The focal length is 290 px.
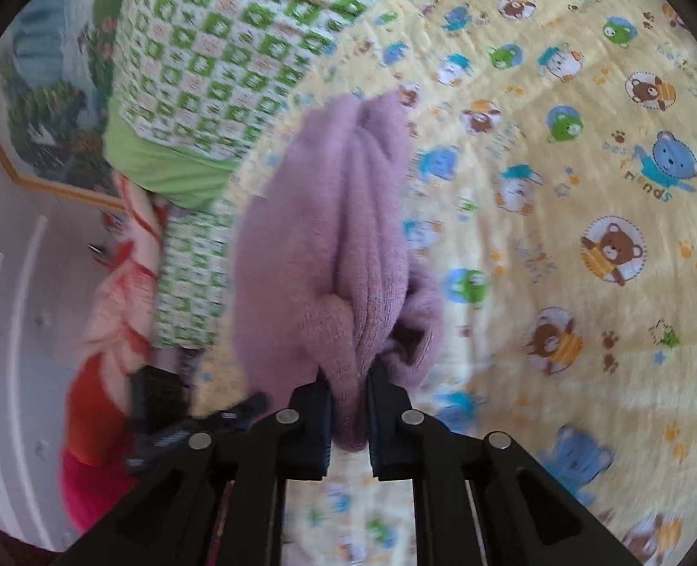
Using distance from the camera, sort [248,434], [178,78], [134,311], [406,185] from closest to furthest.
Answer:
[248,434], [406,185], [178,78], [134,311]

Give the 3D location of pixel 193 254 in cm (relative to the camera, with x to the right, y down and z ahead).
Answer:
(-36.1, -6.7, 59.9)

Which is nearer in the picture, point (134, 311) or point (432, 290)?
point (432, 290)

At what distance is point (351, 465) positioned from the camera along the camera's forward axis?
181 millimetres

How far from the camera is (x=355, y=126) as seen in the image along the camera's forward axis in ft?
0.571

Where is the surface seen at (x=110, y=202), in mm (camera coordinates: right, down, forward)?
(-1276, -445, 1100)

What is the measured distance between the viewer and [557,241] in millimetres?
105

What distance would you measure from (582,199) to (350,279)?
0.377 feet

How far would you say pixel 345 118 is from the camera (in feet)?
0.560

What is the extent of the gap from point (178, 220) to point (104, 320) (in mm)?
348

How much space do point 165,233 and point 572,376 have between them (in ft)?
2.661

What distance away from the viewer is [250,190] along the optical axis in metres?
0.491

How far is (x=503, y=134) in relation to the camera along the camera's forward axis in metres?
0.139

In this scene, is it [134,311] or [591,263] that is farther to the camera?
[134,311]

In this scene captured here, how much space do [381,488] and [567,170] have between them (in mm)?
217

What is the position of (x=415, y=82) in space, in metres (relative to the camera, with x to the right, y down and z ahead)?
(0.056, -0.166, 0.190)

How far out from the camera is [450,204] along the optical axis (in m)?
0.173

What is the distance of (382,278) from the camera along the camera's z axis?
0.402ft

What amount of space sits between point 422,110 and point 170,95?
428mm

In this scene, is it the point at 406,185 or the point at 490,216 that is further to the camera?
the point at 406,185

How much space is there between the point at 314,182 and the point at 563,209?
12.7cm

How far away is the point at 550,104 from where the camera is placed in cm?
10.7

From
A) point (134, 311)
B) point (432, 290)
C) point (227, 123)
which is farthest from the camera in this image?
point (134, 311)
